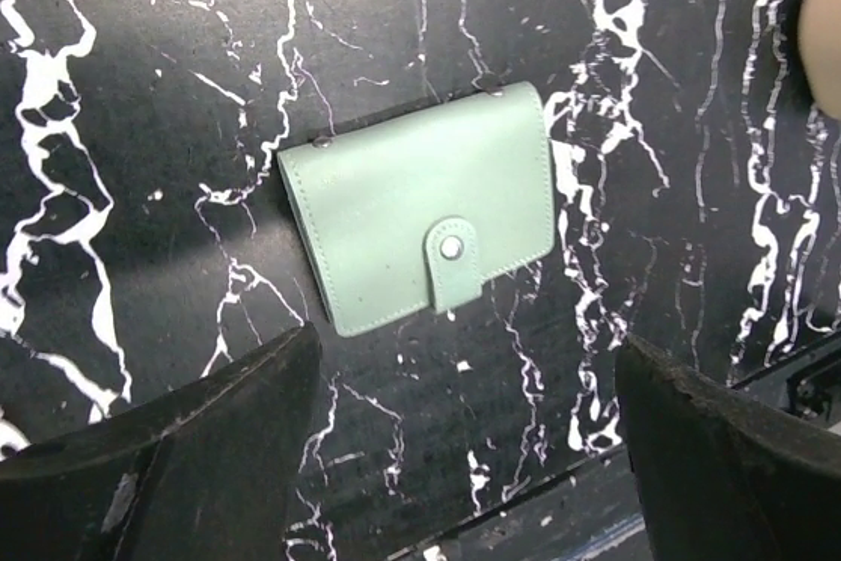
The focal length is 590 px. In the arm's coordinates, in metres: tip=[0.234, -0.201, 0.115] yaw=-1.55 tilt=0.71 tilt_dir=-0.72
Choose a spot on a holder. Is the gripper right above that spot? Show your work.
Holder: pixel (400, 210)
Spot straight below the gripper: (356, 247)
Offset right in the picture ≈ 0.018 m
Offset up in the picture ≈ 0.012 m
Picture right, in the arm's axes = (cos(yaw), sin(yaw)) = (cos(-1.55), sin(-1.55)) = (0.021, -1.000)
Picture up, in the arm's axes = (-sin(yaw), cos(yaw)) = (1.000, 0.021)
Move = offset right × picture right + offset up × picture up = 0.018 × (0.021, -1.000) + 0.012 × (1.000, 0.021) = (0.012, -0.018) m
New position = tip + move = (0.234, -0.201) + (0.012, -0.018) = (0.246, -0.219) m
Length of the move = √(0.012² + (-0.018)²) = 0.022 m
Lined up (within 0.02 m)? 0.022 ≥ 0.02, so no
